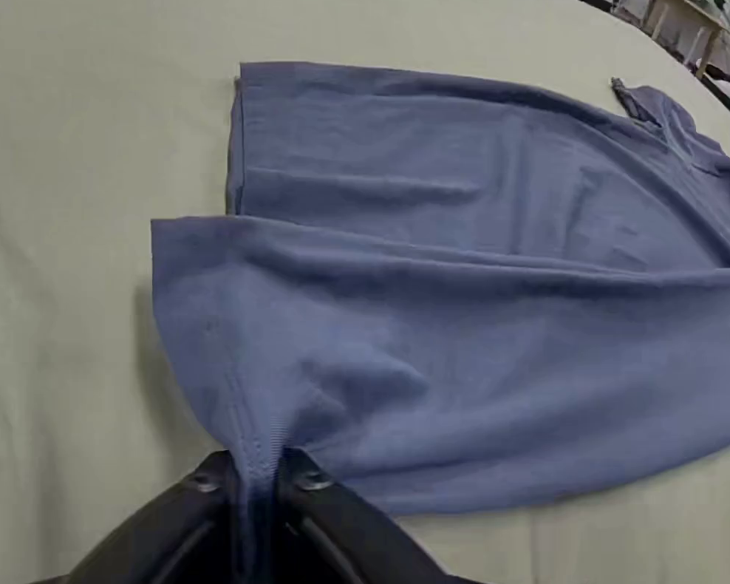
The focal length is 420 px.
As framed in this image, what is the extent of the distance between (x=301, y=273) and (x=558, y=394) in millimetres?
135

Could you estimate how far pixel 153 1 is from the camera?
1.294 ft

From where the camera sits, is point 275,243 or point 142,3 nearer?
point 275,243

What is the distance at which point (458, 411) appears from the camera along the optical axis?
6.86 inches

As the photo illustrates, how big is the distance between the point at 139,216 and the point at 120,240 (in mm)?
19

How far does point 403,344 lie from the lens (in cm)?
18.8

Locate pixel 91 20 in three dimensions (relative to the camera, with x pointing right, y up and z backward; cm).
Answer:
(-29.7, 32.2, -34.6)

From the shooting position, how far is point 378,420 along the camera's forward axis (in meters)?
0.164

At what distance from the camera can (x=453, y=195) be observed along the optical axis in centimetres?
25.8

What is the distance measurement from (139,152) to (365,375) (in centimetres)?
19.5

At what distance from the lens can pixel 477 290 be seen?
0.682 ft

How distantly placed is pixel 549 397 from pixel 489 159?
175 mm

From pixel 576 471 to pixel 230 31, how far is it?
1.491ft

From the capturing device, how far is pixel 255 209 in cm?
22.1

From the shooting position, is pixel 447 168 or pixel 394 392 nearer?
pixel 394 392

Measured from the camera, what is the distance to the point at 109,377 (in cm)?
15.0

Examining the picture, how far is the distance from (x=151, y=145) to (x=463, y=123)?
23.3cm

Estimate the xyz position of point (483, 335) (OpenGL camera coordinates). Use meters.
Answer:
(0.057, -0.021, -0.199)

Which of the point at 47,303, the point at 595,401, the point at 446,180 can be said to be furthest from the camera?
the point at 446,180

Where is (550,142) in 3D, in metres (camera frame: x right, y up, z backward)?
(0.163, 0.120, -0.327)

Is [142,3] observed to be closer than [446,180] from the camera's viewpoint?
No

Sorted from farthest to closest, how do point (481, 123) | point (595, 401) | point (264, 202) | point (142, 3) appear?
1. point (142, 3)
2. point (481, 123)
3. point (264, 202)
4. point (595, 401)

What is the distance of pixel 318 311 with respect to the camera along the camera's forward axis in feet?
0.604
